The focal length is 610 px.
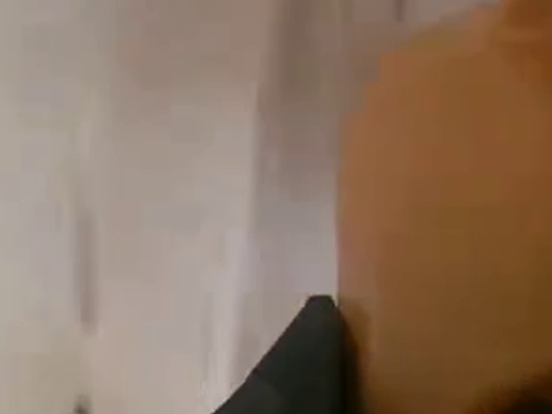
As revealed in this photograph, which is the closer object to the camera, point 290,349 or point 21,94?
point 290,349

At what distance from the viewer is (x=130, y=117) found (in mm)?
158

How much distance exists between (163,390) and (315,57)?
121 millimetres

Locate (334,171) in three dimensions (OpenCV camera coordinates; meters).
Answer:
(0.016, -0.010, 0.166)

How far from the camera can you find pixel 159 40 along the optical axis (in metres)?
0.149

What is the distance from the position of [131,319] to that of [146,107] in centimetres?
6.9

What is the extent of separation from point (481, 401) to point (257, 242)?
11.6 cm

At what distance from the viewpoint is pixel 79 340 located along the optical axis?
0.192 meters

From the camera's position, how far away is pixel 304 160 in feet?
0.540

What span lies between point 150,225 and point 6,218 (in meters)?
0.040

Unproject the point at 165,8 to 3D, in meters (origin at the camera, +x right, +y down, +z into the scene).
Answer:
(-0.026, -0.047, 0.146)

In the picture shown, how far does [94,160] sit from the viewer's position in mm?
163

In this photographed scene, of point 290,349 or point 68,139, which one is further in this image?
point 68,139

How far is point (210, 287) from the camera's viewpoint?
0.184 metres

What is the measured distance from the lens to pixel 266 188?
168 millimetres

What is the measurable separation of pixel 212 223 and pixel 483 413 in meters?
0.119

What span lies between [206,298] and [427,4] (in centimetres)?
10.4

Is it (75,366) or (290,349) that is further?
(75,366)

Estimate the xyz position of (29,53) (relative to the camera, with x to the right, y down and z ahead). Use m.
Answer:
(-0.060, -0.037, 0.150)

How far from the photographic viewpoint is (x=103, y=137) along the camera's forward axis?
16.0 centimetres

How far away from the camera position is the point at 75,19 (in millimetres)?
146
